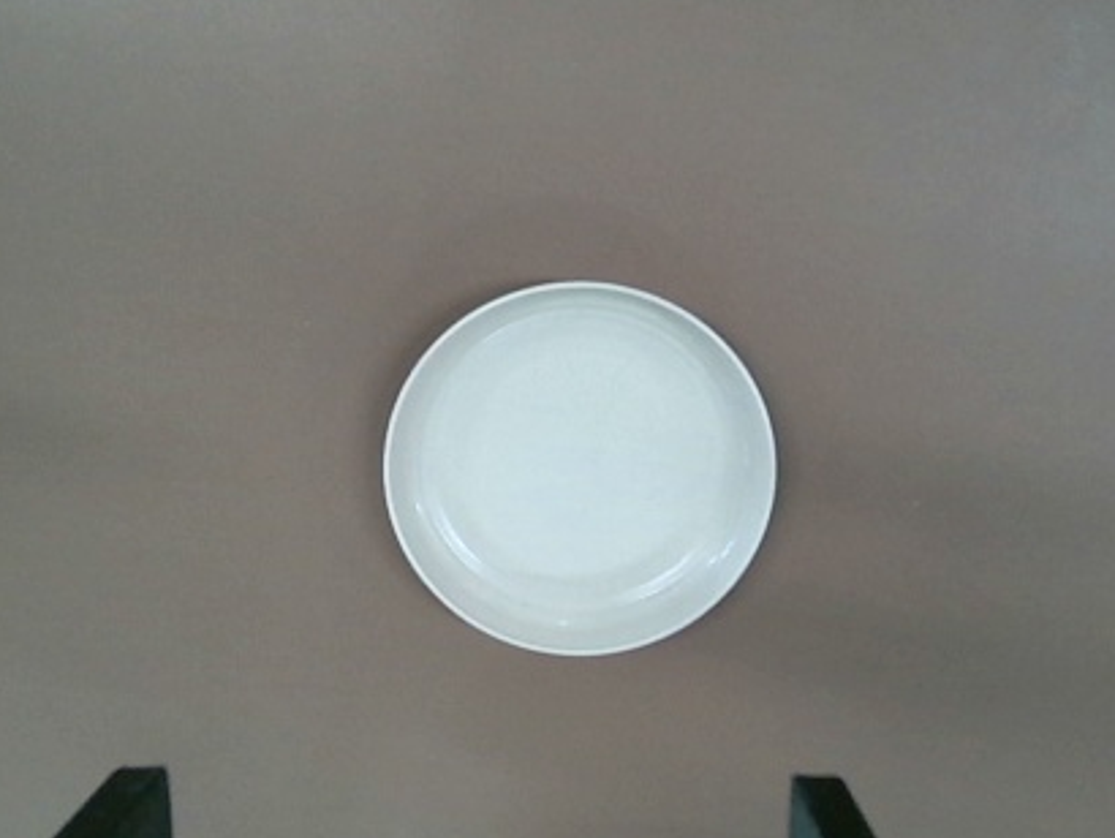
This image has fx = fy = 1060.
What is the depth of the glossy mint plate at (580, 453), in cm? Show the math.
Actual size ≈ 19.8 cm
Edges: (384, 469), (773, 469)
Apparent size = 773 − 384 = 389 px
Distance = focal length × actual size / apparent size = 1060 × 19.8 / 389 = 54.0 cm
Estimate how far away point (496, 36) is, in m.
0.503
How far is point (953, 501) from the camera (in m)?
0.556
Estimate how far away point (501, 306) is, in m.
0.515
